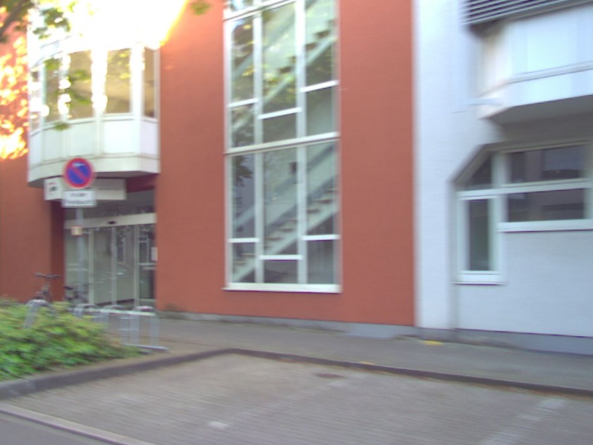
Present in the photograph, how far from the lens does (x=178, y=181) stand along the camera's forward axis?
14336 millimetres

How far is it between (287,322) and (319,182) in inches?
134

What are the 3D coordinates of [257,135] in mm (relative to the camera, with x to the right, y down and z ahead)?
(-908, -1888, 14456)

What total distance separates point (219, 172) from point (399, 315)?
191 inches

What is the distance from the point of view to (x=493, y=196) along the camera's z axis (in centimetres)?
1062

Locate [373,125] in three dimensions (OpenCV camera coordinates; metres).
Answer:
(1.33, -1.67, 11.75)

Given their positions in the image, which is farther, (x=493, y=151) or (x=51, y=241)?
(x=51, y=241)

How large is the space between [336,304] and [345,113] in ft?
14.2

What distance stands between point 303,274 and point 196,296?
277cm

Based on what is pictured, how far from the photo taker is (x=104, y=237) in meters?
18.6

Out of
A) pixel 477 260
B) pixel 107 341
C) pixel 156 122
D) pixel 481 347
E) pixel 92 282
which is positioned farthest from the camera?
pixel 92 282

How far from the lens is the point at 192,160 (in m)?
14.1

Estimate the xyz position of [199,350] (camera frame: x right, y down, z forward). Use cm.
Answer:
(-152, 193, 983)

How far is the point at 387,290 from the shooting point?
37.7ft

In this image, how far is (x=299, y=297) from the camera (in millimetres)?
12433

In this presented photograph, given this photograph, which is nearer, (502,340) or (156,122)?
(502,340)

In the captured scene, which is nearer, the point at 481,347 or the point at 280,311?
the point at 481,347

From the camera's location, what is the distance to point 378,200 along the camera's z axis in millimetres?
11660

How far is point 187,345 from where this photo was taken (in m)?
10.2

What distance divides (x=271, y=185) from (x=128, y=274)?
672cm

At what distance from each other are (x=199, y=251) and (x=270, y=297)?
2125 mm

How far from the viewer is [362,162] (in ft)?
38.8

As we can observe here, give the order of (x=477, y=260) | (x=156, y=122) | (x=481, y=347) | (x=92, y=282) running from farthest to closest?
(x=92, y=282)
(x=156, y=122)
(x=477, y=260)
(x=481, y=347)
